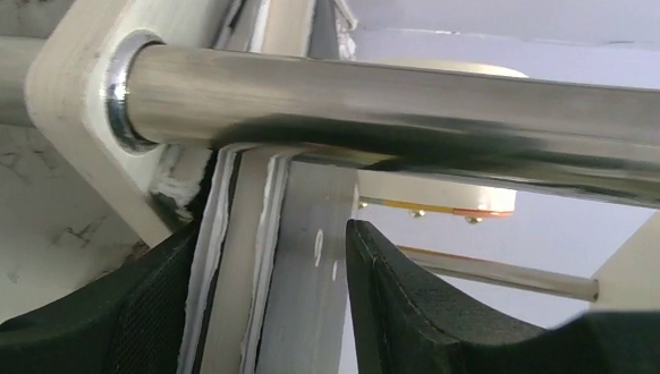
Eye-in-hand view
Is the spot at column 62, row 136 out past 220 mm from the camera?
Options: Yes | No
No
Which lies at the greater depth: the spot at column 209, row 133 or the spot at column 98, row 229?
Options: the spot at column 98, row 229 | the spot at column 209, row 133
the spot at column 98, row 229
By how much does the camera's distance to the spot at column 22, row 167 exceed its distance to the spot at column 608, row 178?
Options: 12 mm | 38 mm | 67 mm | 21 mm
67 mm
I want to know how far the spot at column 563, row 281 is from the camera.
Options: 298 mm | 161 mm | 551 mm
551 mm
camera to the spot at column 639, row 18 distance pls
Options: 301 mm | 203 mm | 448 mm | 667 mm
667 mm
